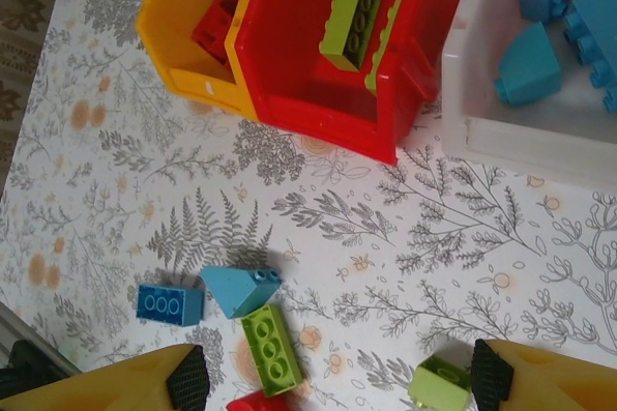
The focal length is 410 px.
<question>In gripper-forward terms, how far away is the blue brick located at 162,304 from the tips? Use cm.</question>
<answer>22 cm</answer>
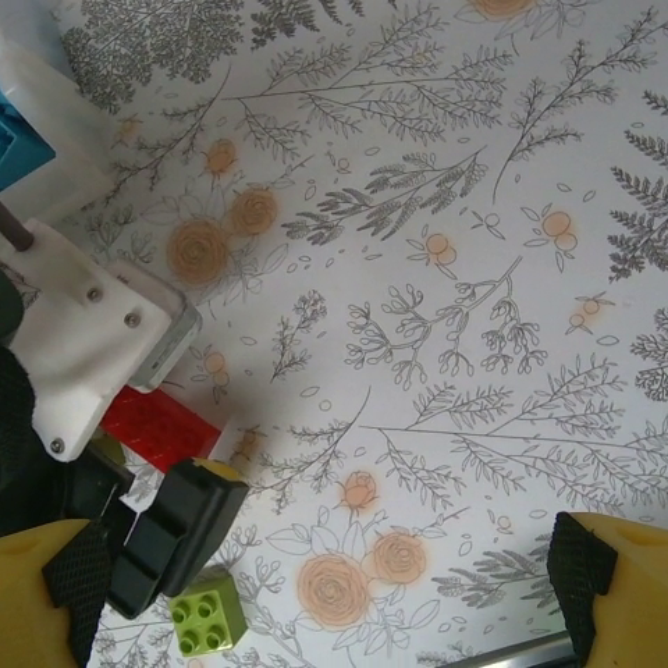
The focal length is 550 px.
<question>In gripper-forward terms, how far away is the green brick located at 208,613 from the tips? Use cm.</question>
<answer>13 cm</answer>
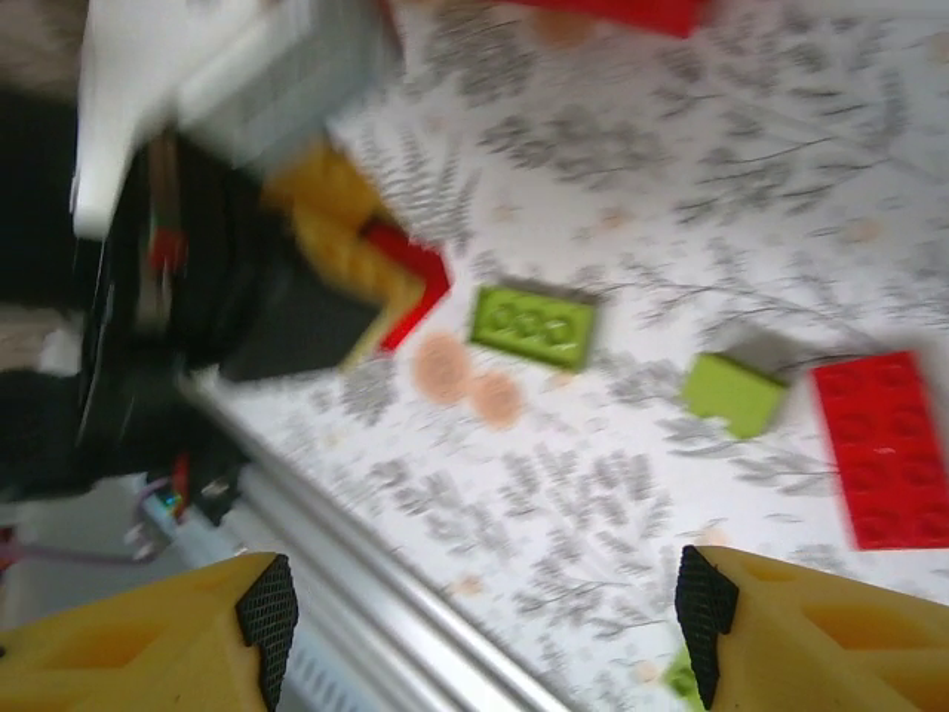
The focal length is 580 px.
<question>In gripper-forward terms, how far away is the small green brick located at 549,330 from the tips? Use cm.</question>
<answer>18 cm</answer>
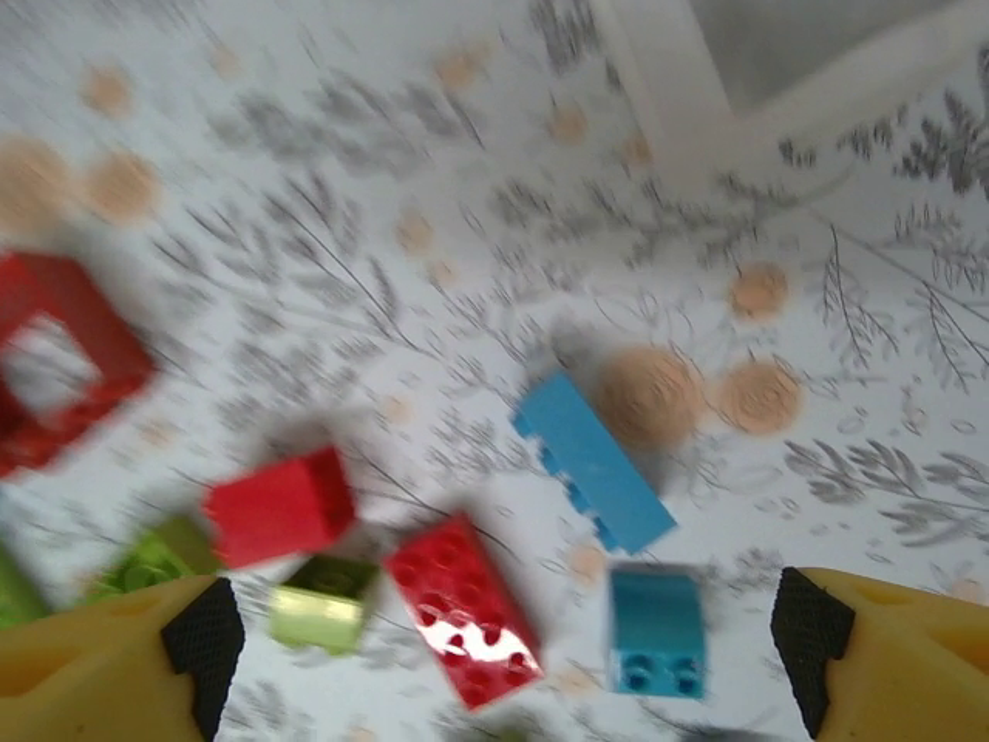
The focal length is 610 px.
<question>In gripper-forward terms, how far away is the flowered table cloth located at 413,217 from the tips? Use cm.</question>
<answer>16 cm</answer>
